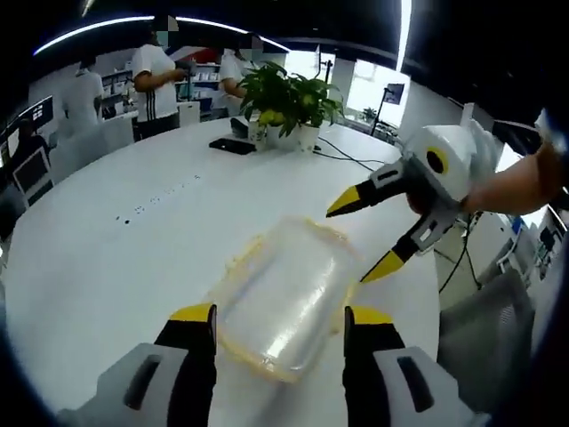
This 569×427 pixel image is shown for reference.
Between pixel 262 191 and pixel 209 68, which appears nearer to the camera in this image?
pixel 262 191

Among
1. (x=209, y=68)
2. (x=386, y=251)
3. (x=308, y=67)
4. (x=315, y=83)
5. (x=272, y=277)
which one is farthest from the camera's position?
(x=308, y=67)

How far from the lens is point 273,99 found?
52.5 cm

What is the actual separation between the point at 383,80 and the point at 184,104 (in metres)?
4.96

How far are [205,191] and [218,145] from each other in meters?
0.31

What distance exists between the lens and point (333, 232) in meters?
0.34

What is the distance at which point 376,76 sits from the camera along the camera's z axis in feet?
11.67

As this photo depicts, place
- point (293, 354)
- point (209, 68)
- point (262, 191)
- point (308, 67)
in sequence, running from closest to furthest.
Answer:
point (293, 354) → point (262, 191) → point (209, 68) → point (308, 67)

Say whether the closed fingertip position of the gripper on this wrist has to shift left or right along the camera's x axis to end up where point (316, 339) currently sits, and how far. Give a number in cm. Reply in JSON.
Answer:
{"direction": "right", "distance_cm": 4.5}

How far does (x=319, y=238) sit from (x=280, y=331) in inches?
7.03

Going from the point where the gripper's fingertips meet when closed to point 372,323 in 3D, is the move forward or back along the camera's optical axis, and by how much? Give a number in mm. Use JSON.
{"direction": "back", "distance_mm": 48}

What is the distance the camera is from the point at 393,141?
10.735 ft

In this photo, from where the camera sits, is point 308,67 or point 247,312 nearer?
point 247,312

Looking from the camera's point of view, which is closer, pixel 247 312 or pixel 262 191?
pixel 247 312

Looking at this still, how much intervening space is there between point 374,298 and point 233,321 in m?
0.20

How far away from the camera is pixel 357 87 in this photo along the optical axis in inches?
157.37

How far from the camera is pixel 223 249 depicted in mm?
276

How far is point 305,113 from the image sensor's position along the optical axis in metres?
0.56

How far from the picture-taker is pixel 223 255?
26.7 cm

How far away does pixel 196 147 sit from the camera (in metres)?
0.60

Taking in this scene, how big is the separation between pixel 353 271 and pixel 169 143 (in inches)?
30.44

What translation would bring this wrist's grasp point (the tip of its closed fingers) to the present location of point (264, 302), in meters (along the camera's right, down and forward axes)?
(-0.019, 0.052, 0.097)

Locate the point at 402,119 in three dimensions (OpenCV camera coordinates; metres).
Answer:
(3.193, -2.663, 3.680)

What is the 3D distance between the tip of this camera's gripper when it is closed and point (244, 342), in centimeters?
10.8

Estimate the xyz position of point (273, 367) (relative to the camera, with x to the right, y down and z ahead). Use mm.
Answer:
(-9, 158, 157)

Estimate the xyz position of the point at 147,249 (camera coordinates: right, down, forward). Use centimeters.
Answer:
(-21.6, 4.7, 24.4)

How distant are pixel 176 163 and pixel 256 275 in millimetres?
439
